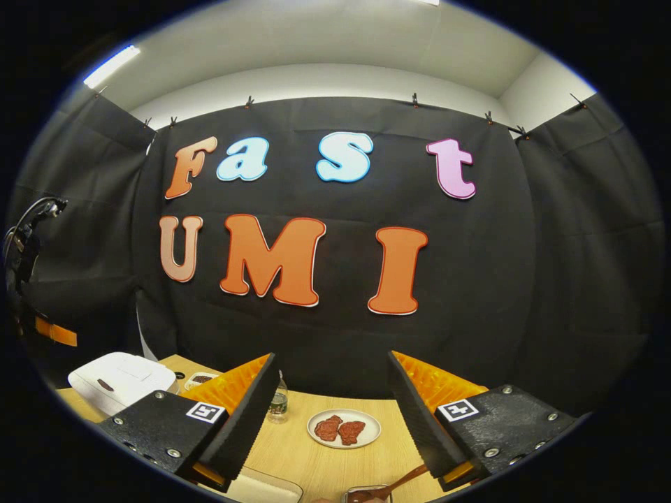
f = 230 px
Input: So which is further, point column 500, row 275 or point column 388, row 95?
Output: point column 388, row 95
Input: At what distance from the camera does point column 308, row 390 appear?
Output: approx. 0.652 m
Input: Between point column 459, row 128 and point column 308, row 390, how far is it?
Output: approx. 1.281 m
